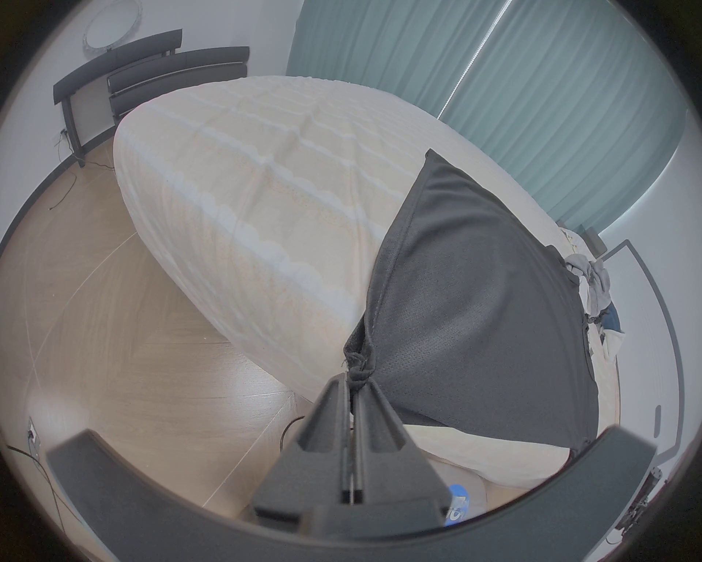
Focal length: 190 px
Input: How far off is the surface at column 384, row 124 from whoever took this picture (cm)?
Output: The depth is 35.8 centimetres.
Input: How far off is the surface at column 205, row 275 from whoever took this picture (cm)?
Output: The depth is 15.0 centimetres.
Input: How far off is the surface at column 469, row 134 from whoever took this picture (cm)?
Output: The depth is 105.8 centimetres.
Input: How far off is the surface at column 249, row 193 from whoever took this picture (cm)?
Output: The depth is 14.1 centimetres.
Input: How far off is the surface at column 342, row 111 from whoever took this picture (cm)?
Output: The depth is 31.9 centimetres.
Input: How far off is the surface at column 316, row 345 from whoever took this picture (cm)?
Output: The depth is 12.5 centimetres.
